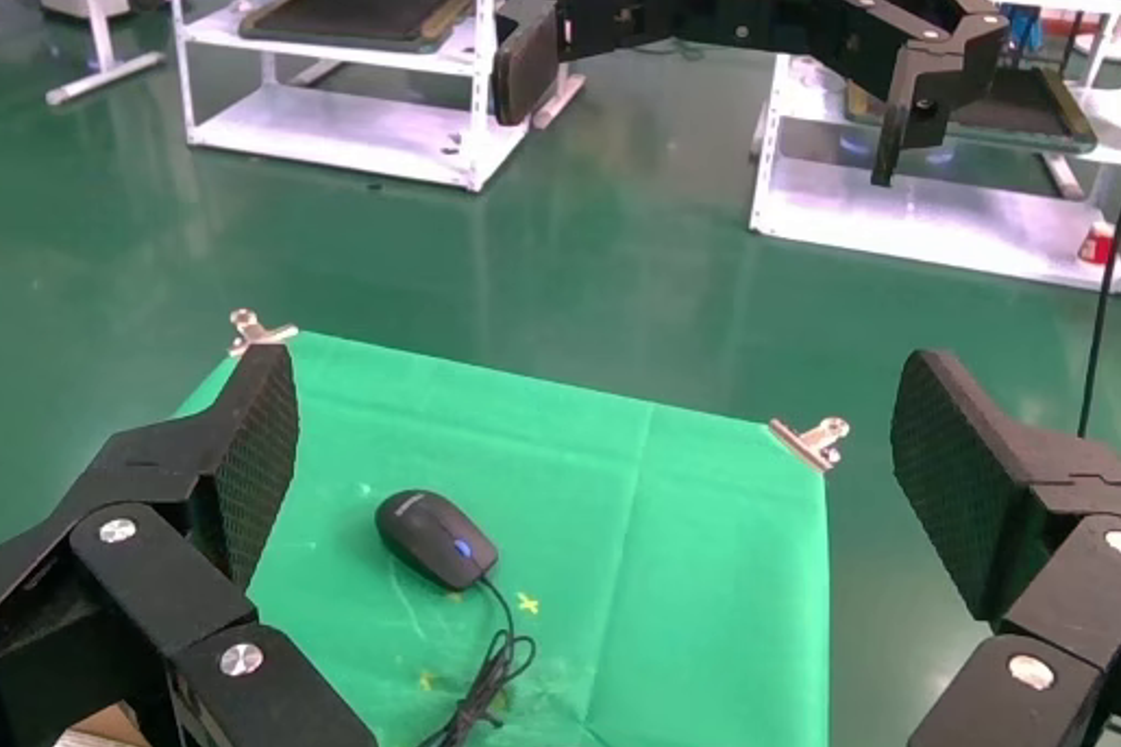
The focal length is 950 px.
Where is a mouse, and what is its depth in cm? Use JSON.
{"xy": [436, 541], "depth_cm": 68.4}
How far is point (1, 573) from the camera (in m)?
0.100
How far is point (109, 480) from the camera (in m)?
0.116
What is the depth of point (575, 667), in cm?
64.3
